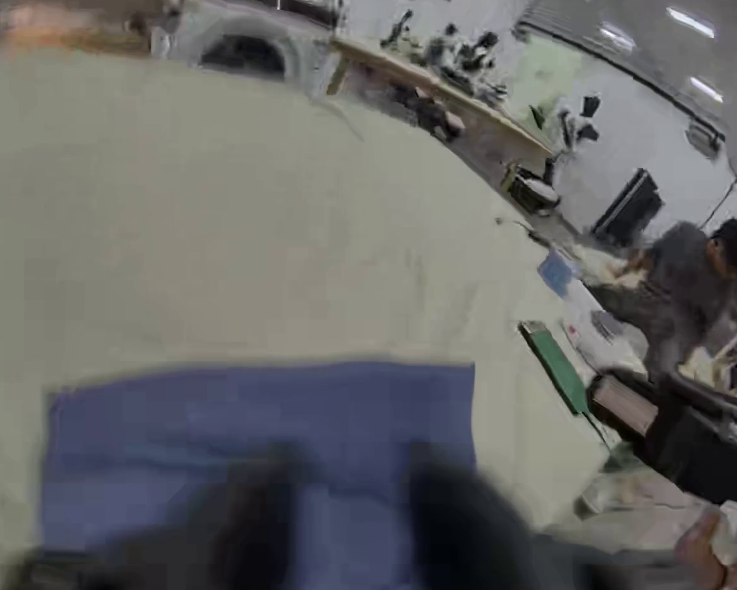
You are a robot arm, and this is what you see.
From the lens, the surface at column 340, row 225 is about 0.451 meters away.
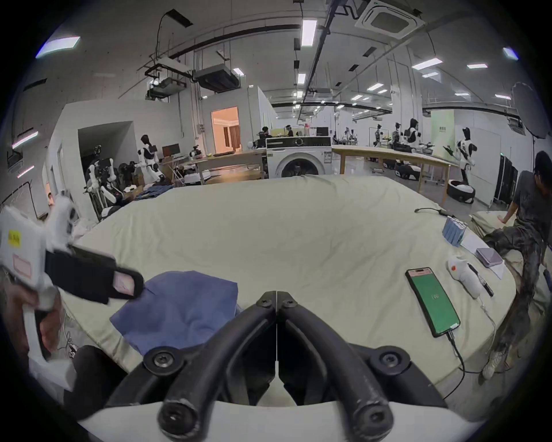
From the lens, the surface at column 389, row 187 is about 0.770 meters away.
